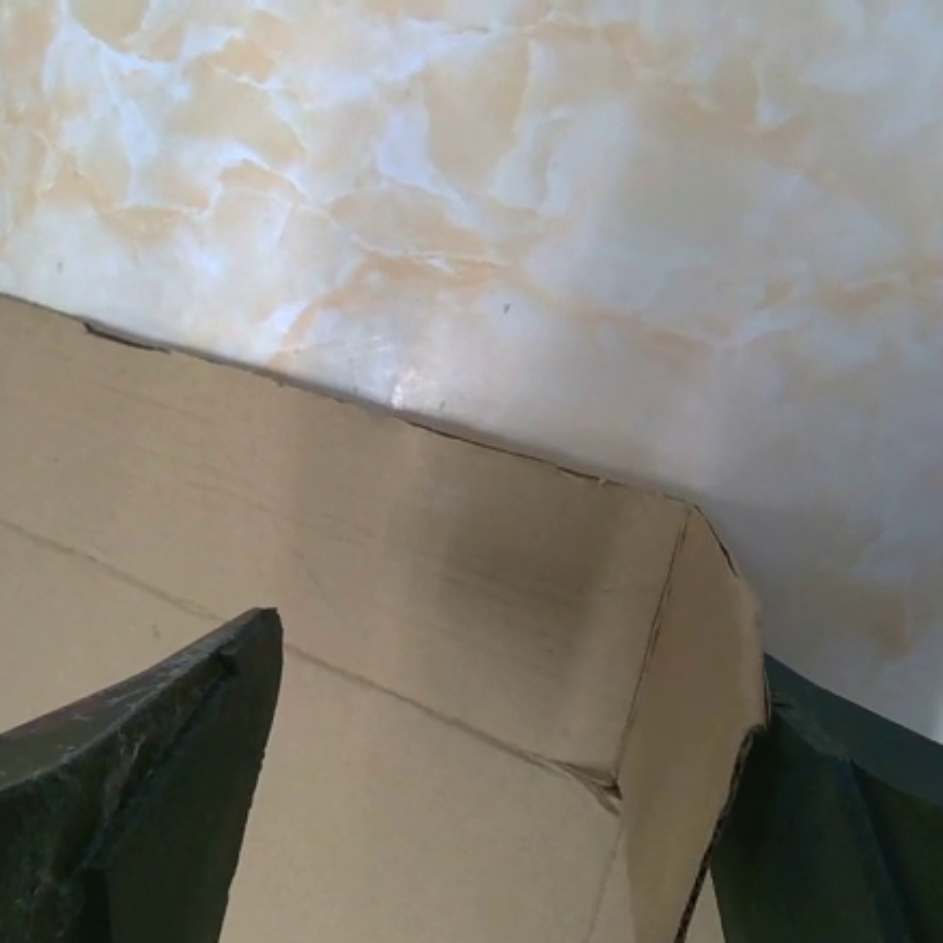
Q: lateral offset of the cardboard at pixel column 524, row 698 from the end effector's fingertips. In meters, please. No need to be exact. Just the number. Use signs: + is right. 0.01
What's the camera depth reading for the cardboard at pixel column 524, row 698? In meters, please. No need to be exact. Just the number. 0.17
